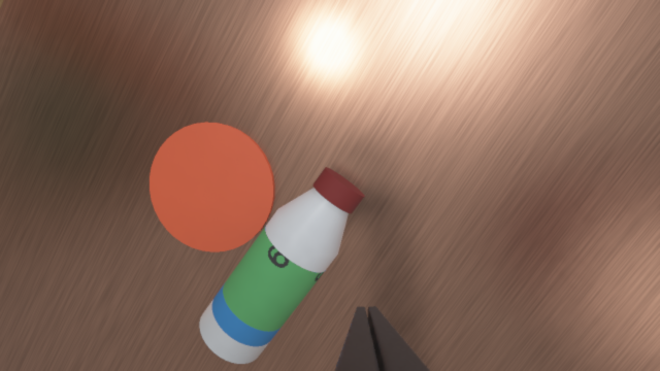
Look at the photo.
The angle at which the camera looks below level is 81 deg.
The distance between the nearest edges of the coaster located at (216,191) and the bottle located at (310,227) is 0.010 metres.
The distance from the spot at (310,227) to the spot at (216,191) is 0.086 metres.
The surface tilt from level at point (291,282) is 26 deg.
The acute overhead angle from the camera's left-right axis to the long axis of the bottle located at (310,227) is 54 deg.
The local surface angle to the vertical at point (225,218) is 90 deg.
